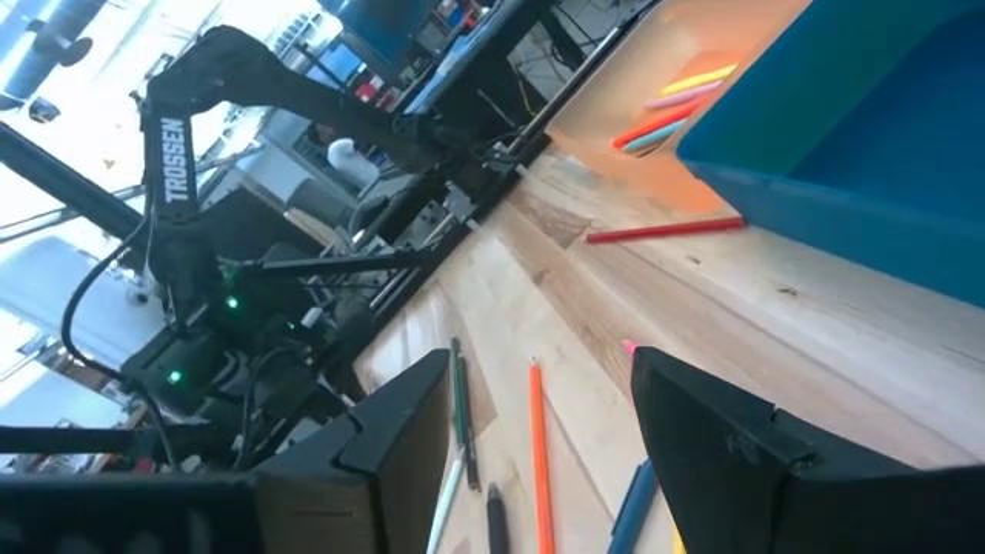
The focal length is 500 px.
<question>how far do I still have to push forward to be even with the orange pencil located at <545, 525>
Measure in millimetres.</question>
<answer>121 millimetres</answer>
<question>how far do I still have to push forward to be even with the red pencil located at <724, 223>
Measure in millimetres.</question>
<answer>229 millimetres</answer>
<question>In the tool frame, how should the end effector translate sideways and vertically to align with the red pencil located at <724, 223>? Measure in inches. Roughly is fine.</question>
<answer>right by 6 inches; down by 1 inch</answer>
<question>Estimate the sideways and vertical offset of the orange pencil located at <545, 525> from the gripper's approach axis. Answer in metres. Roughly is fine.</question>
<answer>right by 0.02 metres; down by 0.17 metres</answer>
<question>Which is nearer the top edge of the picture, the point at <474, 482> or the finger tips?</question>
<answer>the finger tips</answer>
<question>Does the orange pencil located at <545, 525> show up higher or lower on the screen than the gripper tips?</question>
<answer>lower</answer>
